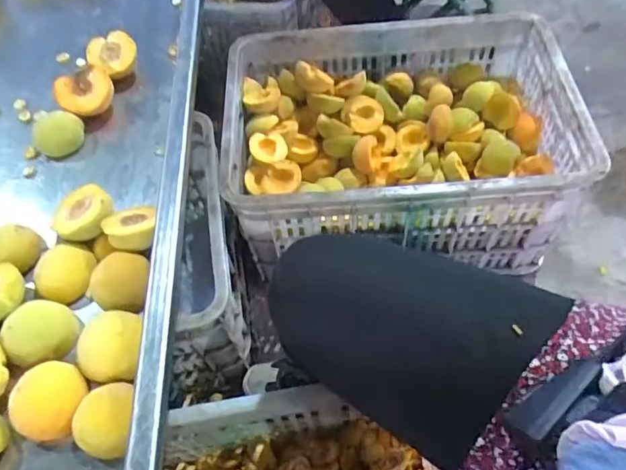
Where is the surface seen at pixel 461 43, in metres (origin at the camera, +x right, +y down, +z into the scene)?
(0.288, -0.371, 0.964)

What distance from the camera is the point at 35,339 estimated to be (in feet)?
1.354

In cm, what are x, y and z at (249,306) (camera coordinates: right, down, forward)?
(-10.8, 12.2, 84.8)

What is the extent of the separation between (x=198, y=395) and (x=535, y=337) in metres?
0.576

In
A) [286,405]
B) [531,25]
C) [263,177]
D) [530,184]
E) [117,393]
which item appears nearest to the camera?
[117,393]

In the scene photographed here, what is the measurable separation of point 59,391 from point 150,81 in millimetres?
379

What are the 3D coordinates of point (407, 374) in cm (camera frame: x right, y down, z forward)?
(7.3, 10.7, 38.4)

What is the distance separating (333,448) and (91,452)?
12.69 inches

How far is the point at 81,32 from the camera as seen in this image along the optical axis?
0.648 meters

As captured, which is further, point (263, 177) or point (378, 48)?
point (378, 48)

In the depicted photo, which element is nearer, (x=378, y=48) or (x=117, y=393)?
(x=117, y=393)

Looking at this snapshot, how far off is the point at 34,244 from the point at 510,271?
2.491 feet

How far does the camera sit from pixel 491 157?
83.2 cm

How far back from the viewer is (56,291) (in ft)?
1.470

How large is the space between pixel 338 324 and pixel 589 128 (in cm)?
54.6

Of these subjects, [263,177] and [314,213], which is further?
[263,177]

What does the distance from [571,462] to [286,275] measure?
0.751ft

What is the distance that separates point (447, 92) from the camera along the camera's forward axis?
93.2 cm

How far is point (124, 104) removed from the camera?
58.3 centimetres

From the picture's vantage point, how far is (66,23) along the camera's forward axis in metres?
0.665

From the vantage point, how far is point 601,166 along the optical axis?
2.211 ft

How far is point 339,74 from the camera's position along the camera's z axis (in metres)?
0.947

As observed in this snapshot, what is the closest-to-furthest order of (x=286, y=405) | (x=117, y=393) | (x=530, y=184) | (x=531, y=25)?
(x=117, y=393), (x=286, y=405), (x=530, y=184), (x=531, y=25)
